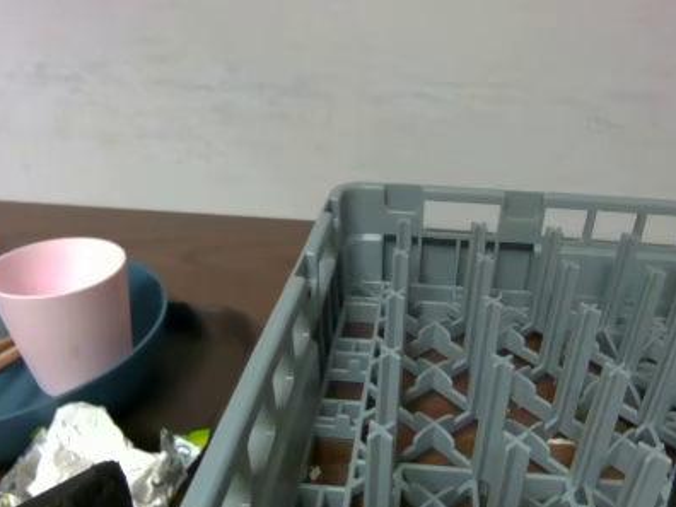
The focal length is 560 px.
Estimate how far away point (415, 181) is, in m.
0.571
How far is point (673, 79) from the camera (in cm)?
50.0
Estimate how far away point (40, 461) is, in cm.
25.7
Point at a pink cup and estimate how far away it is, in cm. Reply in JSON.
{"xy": [58, 308], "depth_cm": 29.7}
